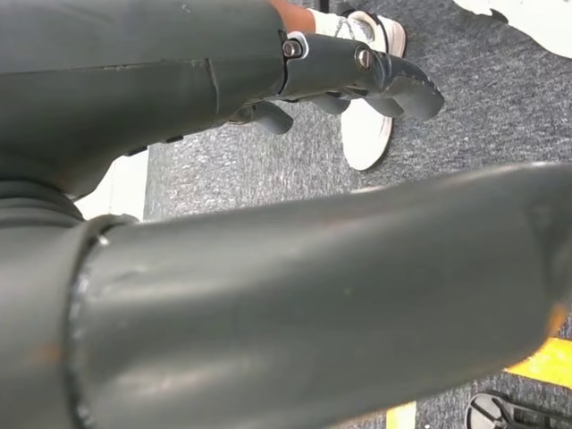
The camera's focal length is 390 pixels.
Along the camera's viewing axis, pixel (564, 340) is 40.5 cm out.
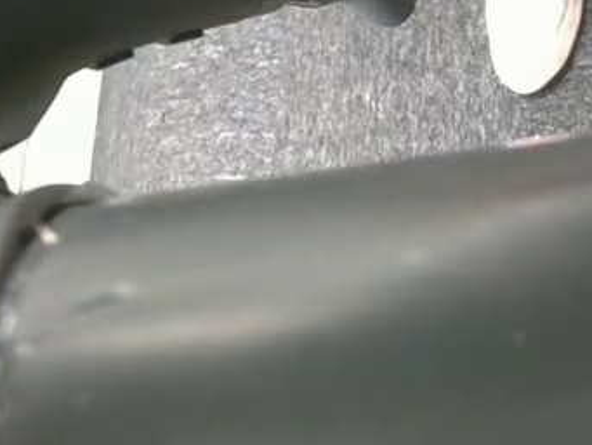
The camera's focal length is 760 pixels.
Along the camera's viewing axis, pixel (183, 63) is 114.9 cm out.
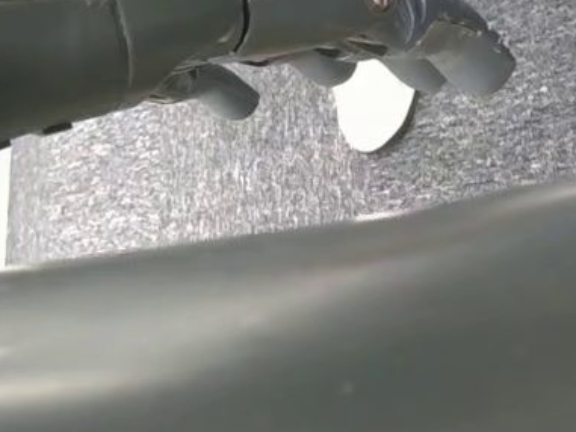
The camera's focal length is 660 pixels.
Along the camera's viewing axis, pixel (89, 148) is 109.9 cm out.
